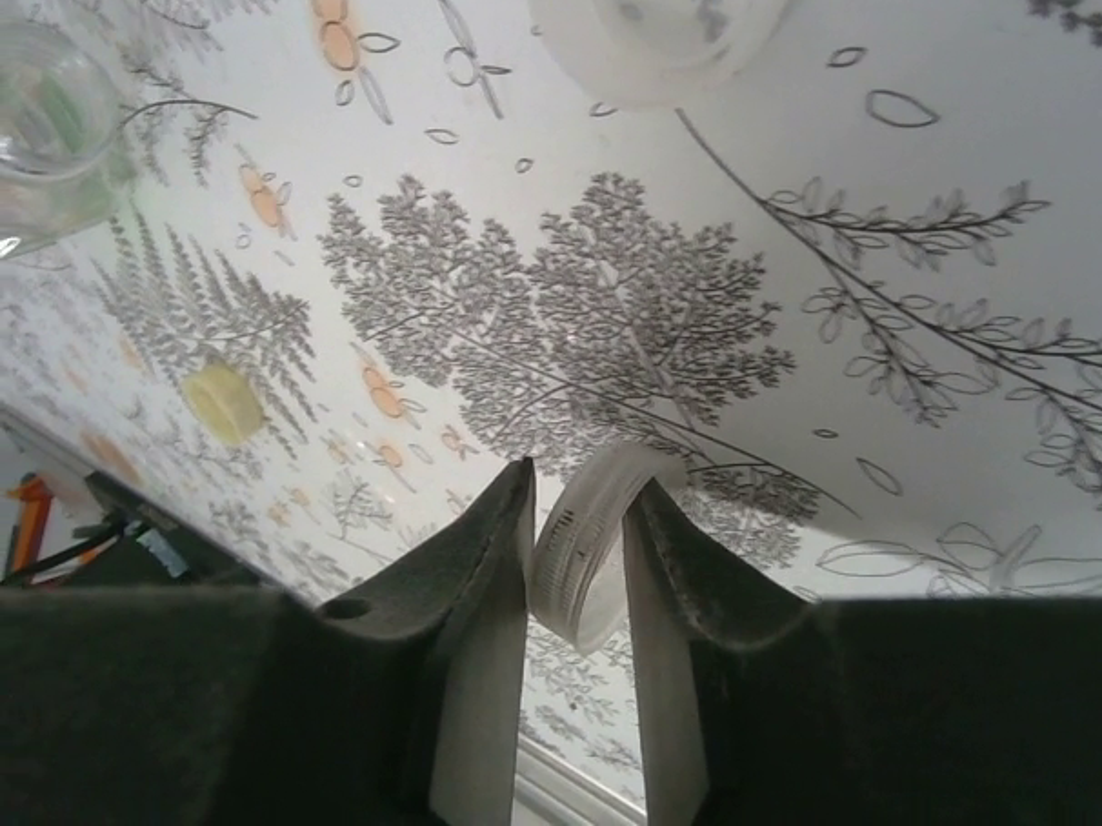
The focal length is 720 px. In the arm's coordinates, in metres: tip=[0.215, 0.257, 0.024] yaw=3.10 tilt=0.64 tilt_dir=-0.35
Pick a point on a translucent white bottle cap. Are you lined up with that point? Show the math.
Translucent white bottle cap: pixel (648, 30)
Going straight down, the gripper lands at: (608, 447)
Gap right in the image ≈ 0.005 m
Gap up in the image ≈ 0.084 m
Image right, in the arm's axes = (cos(yaw), sin(yaw)) = (cos(3.10), sin(3.10)) = (-0.999, 0.042)
Image up, in the arm's axes = (-sin(yaw), cos(yaw)) = (-0.042, -0.999)
Move = gap right · image right + gap up · image up = 0.005 · (-0.999, 0.042) + 0.084 · (-0.042, -0.999) = (-0.009, -0.084) m
Target = tip + move = (0.215, 0.257) + (-0.009, -0.084) = (0.206, 0.173) m
Length of the move = √((-0.009)² + (-0.084)²) = 0.084 m
Lined up (within 0.02 m)? 0.084 ≥ 0.02, so no
